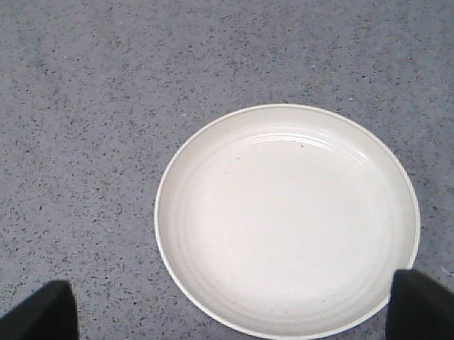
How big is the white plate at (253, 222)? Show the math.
True size ≈ 19.3 cm
Edges: (156, 222), (419, 222)
Size in pixels = 419 − 156 = 263 px
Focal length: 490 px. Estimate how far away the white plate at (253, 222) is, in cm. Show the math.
Distance from the camera = focal length × true size / size in pixels = 490 × 19.3 / 263 = 36.0 cm
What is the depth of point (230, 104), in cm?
46.0
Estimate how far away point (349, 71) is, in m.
0.476
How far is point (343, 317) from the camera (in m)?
0.338
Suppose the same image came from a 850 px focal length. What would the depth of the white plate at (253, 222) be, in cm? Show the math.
Distance from the camera = focal length × true size / size in pixels = 850 × 19.3 / 263 = 62.4 cm
